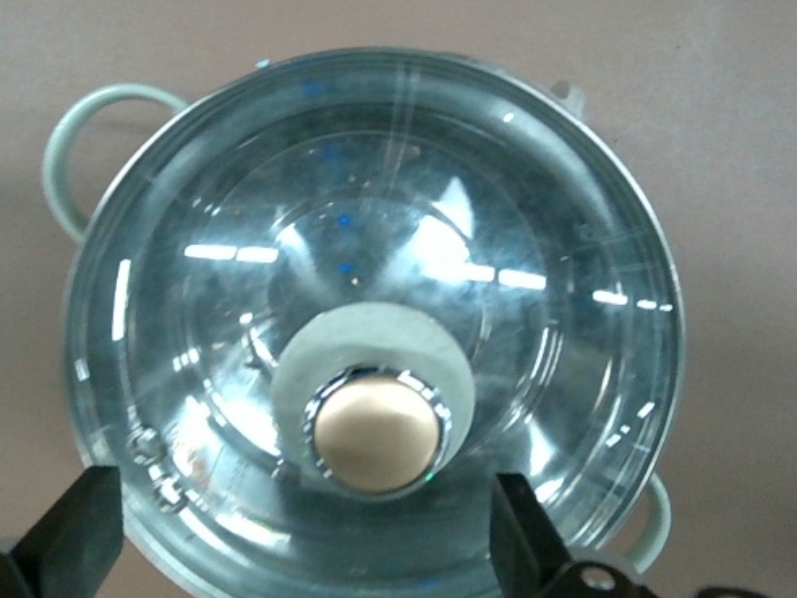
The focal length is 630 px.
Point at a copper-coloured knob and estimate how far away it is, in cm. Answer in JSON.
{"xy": [376, 428], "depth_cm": 18.3}
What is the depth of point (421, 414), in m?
0.18
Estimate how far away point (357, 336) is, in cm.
19.9
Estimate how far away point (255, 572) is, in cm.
26.5
